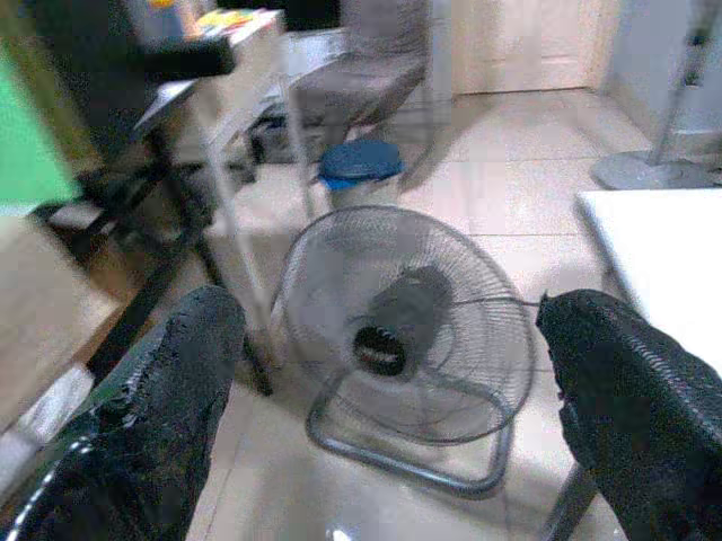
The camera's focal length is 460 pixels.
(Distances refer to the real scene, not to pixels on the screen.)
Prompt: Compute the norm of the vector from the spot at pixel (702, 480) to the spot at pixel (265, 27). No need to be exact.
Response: roughly 109cm

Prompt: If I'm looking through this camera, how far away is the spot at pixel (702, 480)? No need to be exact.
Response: roughly 6cm

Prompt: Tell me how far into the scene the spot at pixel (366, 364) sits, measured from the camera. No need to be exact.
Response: roughly 72cm

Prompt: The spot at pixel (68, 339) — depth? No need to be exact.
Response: roughly 41cm

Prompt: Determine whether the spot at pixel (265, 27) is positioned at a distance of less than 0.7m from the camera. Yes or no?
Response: no

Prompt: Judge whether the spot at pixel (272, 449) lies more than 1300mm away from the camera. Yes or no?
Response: no

